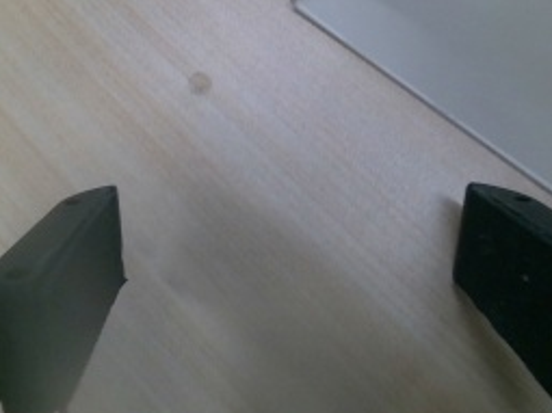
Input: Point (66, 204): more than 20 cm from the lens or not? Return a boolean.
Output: false
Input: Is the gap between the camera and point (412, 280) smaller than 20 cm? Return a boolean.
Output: true
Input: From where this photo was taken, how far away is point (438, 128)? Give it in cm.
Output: 11.3
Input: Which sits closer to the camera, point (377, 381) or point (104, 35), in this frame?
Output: point (377, 381)
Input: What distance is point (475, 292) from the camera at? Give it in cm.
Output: 9.5
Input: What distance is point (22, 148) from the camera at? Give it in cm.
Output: 12.4
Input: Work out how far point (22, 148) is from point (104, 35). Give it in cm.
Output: 3.9
